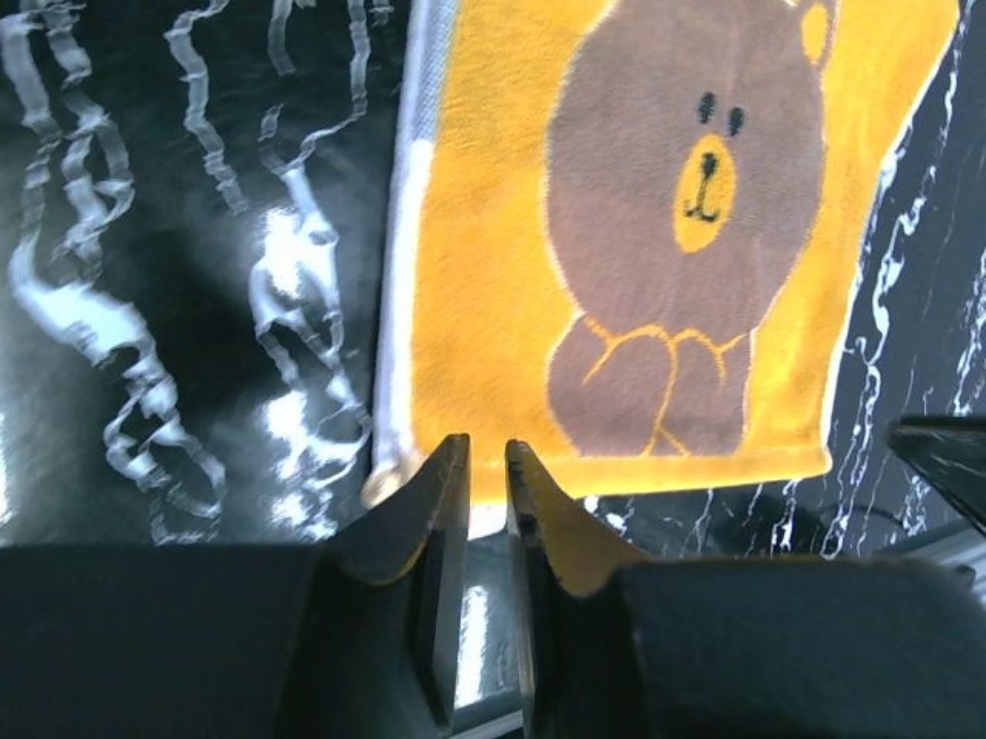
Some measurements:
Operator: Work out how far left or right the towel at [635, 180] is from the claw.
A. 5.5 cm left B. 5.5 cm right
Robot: B. 5.5 cm right
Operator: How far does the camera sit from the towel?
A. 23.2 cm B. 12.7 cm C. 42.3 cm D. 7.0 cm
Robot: A. 23.2 cm
